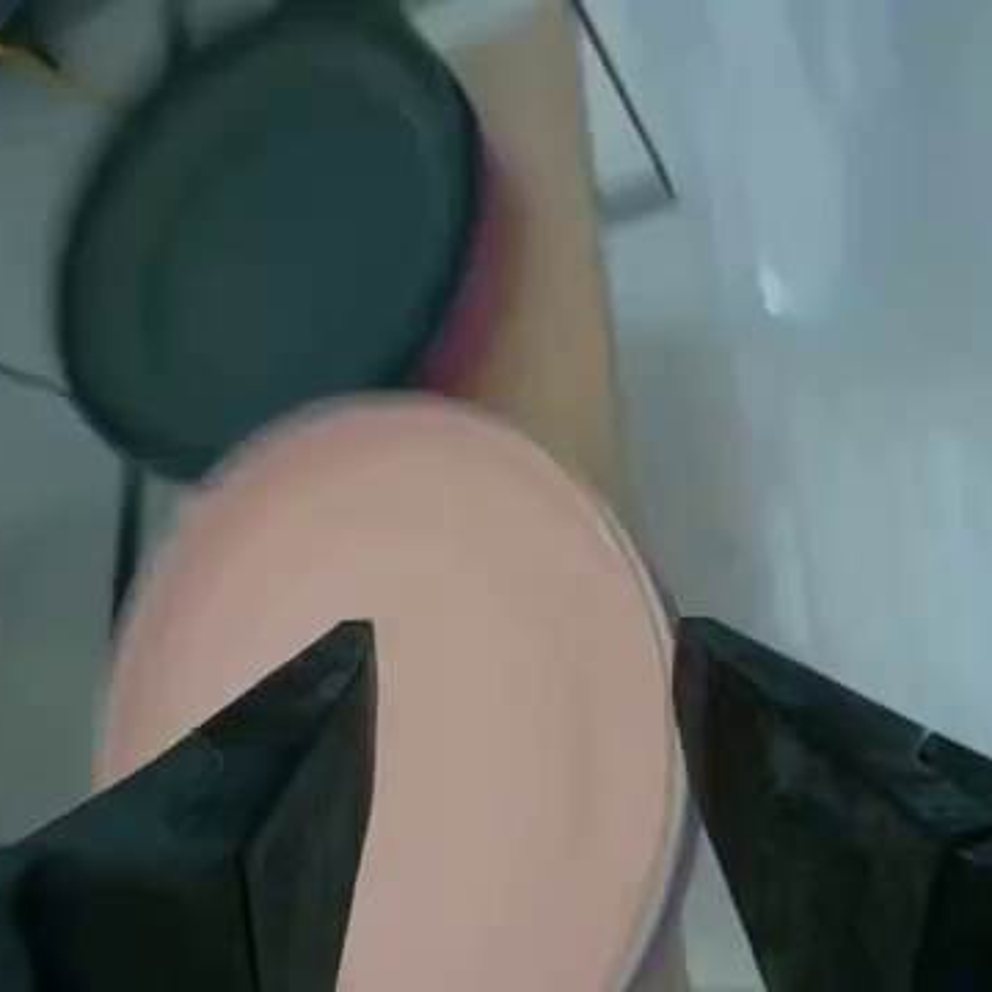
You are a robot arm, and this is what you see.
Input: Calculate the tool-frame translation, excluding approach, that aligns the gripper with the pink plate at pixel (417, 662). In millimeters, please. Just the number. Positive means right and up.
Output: [-22, -94]
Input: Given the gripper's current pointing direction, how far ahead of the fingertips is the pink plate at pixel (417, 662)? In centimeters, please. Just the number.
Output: 16.1
